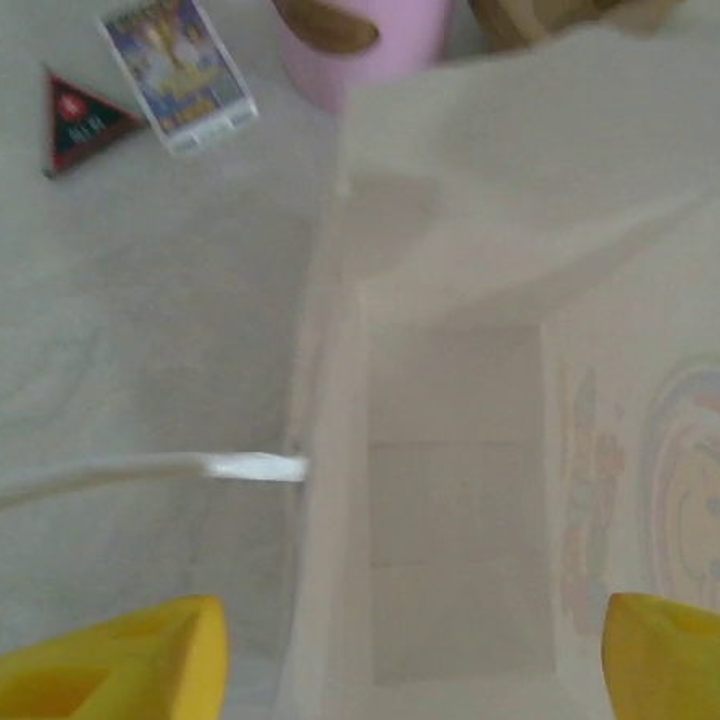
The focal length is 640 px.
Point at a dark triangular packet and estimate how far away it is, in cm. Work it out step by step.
Location: (84, 121)
Edges: (49, 123), (145, 125)
Size in pixels = √((145 − 49)² + (125 − 123)²) = 96 px
Real size ≈ 5.6 cm
Depth = focal length × real size / size in pixels = 640 × 5.6 / 96 = 37.3 cm
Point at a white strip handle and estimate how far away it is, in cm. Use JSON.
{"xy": [112, 473], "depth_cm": 36.7}
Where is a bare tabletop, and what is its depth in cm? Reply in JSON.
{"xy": [96, 323], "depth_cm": 37.3}
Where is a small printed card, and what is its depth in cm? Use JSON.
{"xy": [176, 65], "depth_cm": 37.1}
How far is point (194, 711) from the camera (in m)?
0.08
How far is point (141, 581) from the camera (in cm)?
36.3
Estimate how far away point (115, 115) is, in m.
0.38
